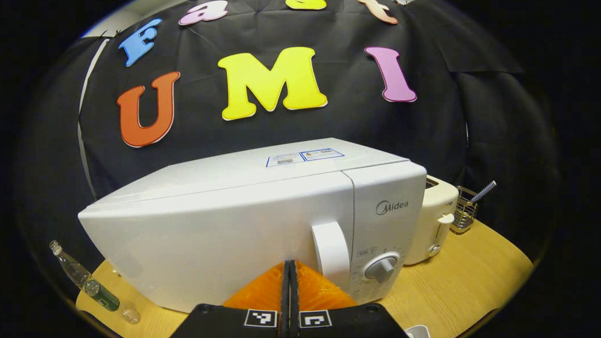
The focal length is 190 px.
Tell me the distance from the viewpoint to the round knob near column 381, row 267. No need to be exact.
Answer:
14 cm.
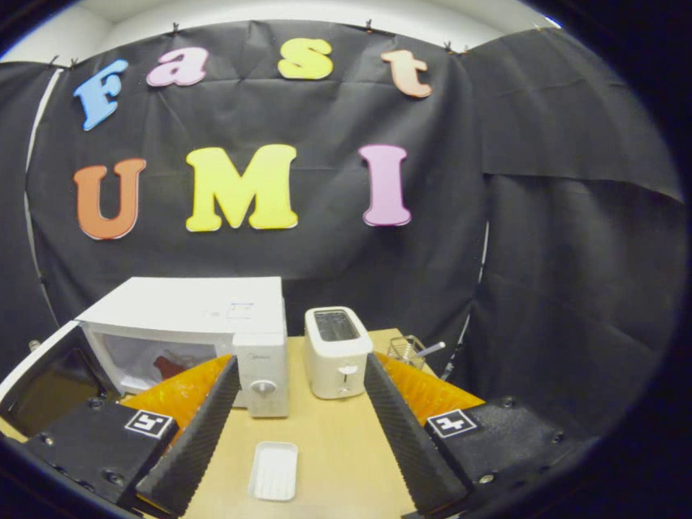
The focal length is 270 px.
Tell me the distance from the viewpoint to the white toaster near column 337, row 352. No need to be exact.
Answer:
48 cm.
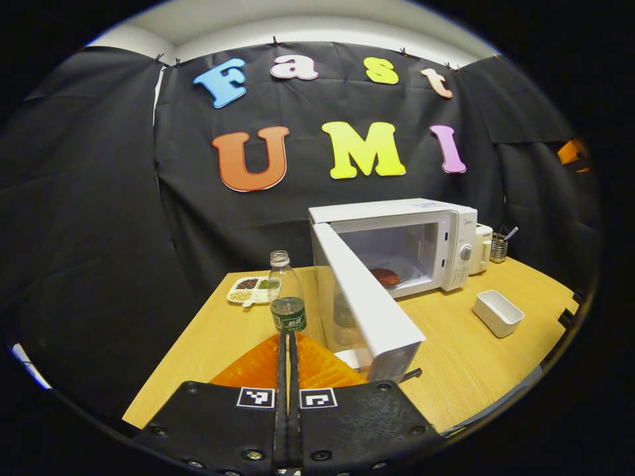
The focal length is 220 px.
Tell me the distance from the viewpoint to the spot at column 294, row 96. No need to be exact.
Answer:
73 cm.
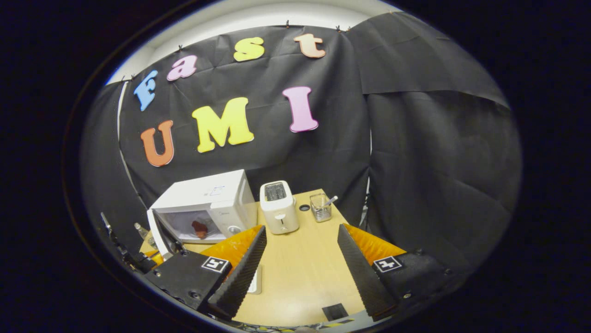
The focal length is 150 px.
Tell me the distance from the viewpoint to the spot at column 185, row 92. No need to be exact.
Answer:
59 cm.
